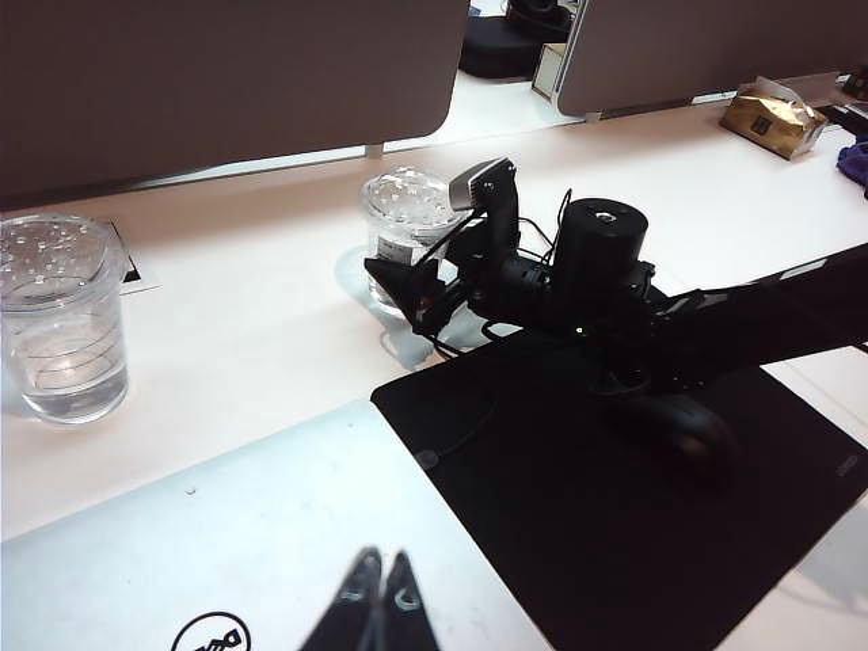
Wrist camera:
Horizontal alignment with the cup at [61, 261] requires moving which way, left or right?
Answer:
The side of the gripper that the cup at [61, 261] is on is the left.
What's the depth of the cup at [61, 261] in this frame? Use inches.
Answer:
Seen from the camera, the cup at [61, 261] lies at a depth of 14.9 inches.
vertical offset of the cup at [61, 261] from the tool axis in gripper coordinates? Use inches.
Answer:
The up/down move of the end effector in its own frame that lines it up with the cup at [61, 261] is 2.7 inches down.
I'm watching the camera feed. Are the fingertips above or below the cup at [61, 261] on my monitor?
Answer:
The fingertips appear below the cup at [61, 261] in the photo.
